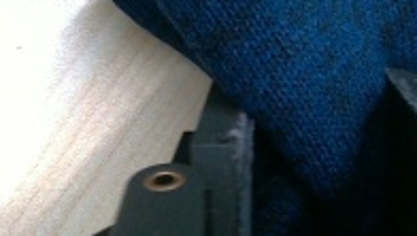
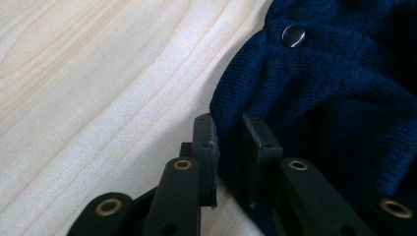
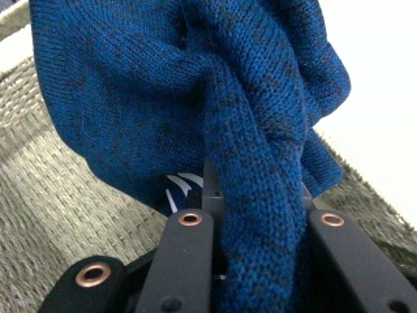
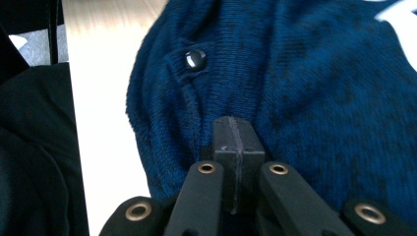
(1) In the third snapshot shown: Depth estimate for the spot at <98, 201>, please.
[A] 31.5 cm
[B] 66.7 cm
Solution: [A]
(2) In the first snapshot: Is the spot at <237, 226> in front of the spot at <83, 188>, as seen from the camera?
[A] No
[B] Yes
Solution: [B]
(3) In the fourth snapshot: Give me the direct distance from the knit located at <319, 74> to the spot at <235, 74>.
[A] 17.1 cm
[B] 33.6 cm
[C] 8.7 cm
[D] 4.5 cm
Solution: [D]
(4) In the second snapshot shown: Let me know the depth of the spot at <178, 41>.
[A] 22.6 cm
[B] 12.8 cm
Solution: [B]
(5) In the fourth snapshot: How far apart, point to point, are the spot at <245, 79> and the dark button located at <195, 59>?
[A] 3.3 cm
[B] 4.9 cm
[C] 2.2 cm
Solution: [A]
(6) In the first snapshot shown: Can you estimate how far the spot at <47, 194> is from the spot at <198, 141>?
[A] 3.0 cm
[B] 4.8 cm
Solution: [B]
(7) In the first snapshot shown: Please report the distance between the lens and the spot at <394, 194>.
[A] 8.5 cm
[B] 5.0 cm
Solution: [A]
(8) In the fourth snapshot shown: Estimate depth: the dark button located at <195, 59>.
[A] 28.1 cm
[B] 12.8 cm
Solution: [B]
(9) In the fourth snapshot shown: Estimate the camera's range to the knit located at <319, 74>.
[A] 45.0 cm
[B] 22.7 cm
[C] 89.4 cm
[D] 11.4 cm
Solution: [D]
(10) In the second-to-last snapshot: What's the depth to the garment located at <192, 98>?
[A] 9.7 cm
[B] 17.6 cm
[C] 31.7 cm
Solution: [A]
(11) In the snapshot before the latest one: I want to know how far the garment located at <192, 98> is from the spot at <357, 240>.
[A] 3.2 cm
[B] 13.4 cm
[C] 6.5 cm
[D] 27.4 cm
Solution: [C]
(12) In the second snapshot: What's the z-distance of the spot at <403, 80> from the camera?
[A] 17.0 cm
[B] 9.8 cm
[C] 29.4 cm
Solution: [B]
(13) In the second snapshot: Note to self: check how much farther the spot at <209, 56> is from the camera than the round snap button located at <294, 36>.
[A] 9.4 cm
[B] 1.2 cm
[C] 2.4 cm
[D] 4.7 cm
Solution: [C]
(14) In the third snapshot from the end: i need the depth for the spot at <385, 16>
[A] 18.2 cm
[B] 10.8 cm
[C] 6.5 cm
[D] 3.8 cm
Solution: [B]
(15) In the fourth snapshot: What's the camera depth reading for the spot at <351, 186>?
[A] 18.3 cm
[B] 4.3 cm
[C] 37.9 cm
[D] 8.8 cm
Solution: [D]
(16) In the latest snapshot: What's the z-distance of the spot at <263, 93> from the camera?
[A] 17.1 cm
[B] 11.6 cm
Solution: [B]
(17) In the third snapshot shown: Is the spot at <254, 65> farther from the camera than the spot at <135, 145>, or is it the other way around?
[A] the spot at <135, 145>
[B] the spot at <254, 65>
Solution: [A]
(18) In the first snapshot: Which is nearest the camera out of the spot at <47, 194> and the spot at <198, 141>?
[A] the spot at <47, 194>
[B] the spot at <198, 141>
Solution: [B]
